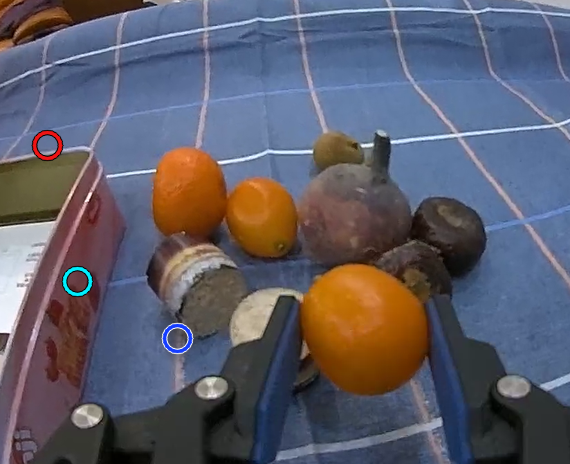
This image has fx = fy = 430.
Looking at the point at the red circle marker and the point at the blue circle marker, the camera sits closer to the point at the blue circle marker.
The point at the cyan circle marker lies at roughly 16.9 cm from the camera.
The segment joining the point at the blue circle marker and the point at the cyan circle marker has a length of 5.1 cm.
